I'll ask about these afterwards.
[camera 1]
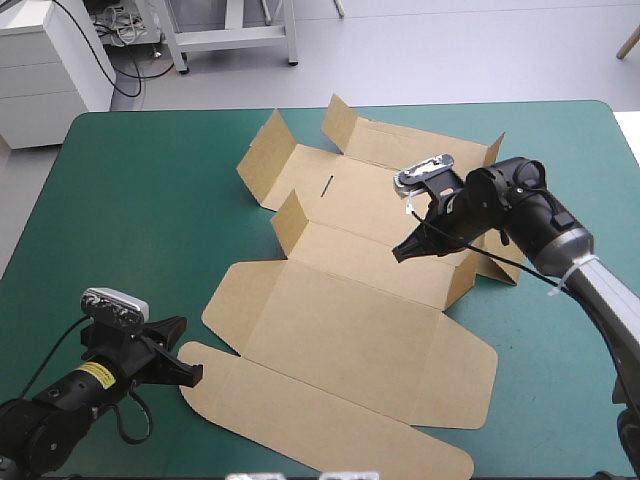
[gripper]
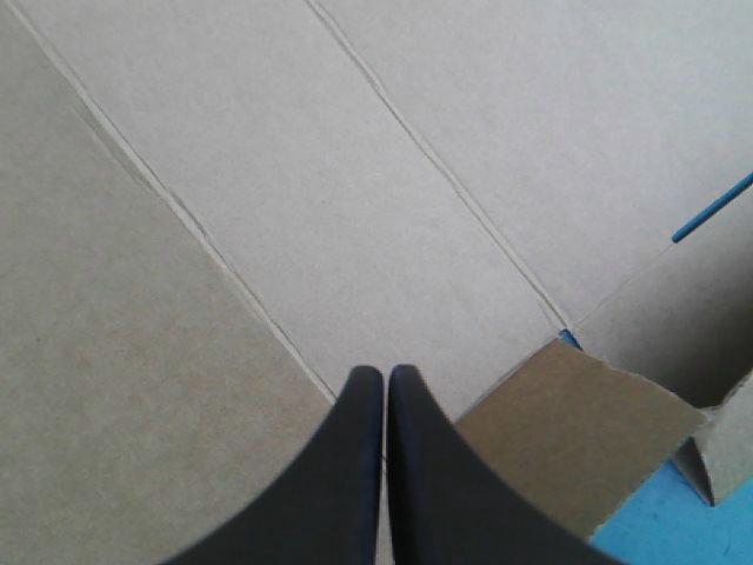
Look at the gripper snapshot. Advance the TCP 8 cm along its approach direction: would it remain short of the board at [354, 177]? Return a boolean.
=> true
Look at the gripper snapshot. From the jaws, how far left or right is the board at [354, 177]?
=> 1.1 cm left
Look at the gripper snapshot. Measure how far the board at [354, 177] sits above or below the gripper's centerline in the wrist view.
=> 1.5 cm up
